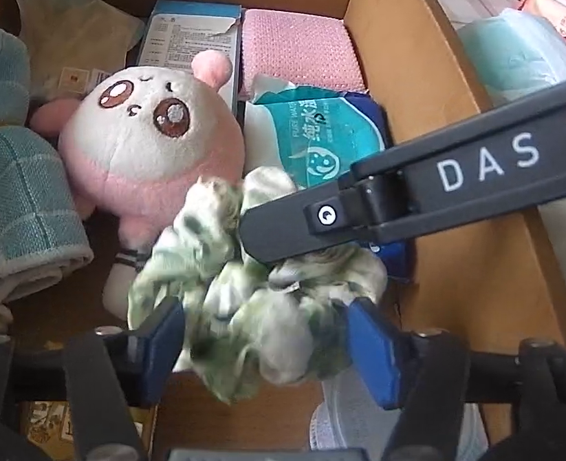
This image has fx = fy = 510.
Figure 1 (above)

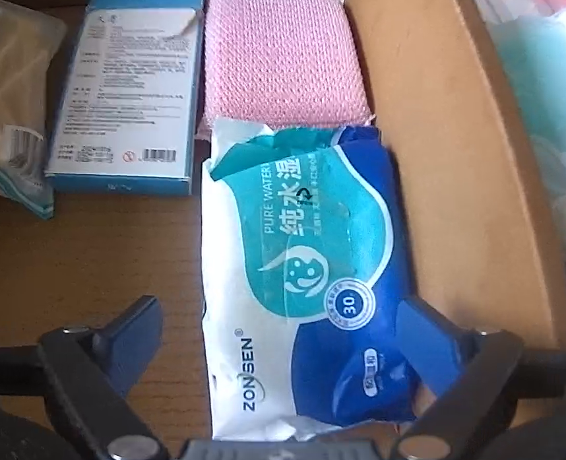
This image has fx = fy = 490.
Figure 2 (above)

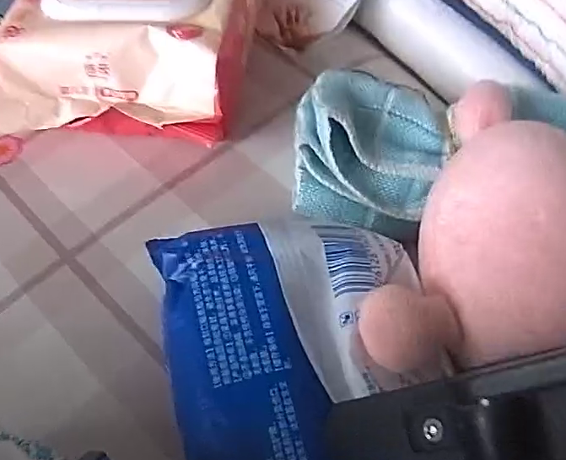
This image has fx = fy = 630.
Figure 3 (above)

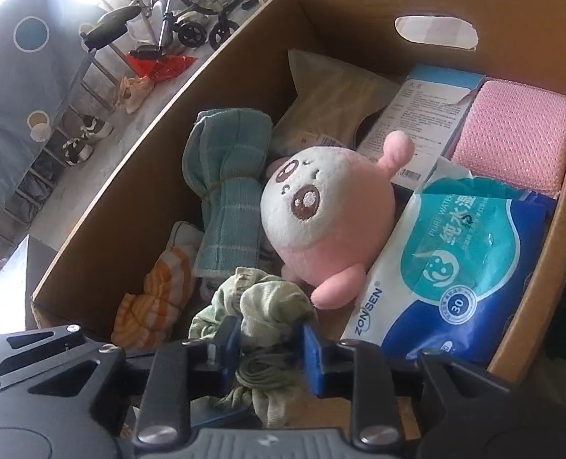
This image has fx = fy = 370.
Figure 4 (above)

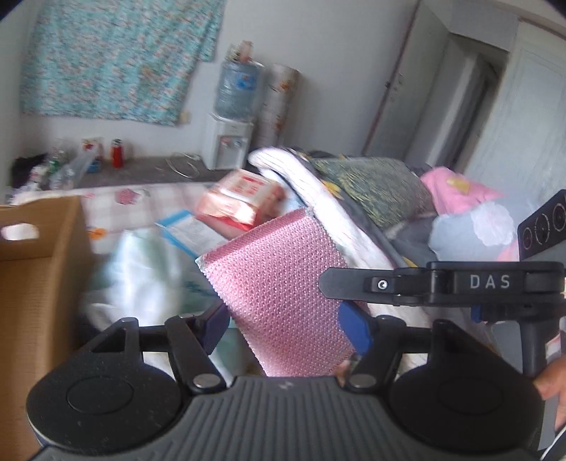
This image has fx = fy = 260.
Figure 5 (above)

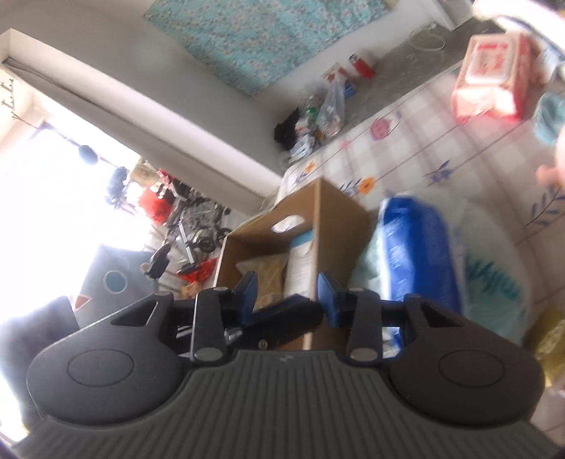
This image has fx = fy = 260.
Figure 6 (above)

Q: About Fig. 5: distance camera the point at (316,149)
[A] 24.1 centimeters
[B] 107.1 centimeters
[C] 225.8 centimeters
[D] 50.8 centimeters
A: C
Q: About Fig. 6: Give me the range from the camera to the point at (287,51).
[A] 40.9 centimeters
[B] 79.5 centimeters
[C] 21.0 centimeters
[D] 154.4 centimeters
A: D
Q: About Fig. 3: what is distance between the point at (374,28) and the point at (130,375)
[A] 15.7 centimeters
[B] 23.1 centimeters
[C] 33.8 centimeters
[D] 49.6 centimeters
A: B
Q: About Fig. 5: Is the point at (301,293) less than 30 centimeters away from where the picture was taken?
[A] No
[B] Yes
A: B
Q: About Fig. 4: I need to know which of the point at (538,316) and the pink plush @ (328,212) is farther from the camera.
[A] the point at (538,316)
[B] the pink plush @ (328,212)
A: B
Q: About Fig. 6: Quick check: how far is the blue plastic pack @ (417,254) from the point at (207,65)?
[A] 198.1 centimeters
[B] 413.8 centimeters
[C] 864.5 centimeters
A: A
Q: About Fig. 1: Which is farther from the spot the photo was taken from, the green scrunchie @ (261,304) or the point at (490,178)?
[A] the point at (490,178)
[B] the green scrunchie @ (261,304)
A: B
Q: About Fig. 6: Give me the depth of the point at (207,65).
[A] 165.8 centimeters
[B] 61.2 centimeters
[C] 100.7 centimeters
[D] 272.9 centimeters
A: A
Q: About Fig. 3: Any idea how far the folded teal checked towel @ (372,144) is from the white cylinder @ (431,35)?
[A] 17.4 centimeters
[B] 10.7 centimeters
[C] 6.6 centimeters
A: B
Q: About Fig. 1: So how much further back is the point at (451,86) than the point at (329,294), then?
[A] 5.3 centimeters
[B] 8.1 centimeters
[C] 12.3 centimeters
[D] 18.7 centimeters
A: B
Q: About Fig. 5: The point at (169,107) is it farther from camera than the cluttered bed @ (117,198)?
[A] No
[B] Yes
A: B
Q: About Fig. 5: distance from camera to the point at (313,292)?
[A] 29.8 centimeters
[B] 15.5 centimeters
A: B
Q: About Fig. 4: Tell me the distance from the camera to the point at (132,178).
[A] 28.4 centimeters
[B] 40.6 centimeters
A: A
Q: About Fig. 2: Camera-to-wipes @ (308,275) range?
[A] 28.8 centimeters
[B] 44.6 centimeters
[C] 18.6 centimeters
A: C
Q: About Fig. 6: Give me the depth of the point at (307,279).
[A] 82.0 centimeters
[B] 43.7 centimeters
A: B
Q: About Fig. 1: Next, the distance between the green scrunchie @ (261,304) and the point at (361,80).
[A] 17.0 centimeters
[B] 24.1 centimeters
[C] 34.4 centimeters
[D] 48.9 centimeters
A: B
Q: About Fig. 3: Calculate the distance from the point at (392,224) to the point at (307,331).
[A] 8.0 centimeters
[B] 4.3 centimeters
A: A
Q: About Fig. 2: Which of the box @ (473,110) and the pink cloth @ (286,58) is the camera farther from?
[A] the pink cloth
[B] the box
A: A
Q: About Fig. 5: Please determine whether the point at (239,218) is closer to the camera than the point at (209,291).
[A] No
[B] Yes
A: A
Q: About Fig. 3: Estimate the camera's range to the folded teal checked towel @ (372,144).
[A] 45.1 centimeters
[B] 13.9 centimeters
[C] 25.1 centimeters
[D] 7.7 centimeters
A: C
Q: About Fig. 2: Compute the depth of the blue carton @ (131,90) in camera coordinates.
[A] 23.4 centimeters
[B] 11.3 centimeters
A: A
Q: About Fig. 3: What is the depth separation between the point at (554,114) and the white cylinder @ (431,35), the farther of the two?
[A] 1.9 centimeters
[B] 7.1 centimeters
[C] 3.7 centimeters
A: B
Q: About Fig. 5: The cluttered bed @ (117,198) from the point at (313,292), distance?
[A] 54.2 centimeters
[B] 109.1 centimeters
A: A
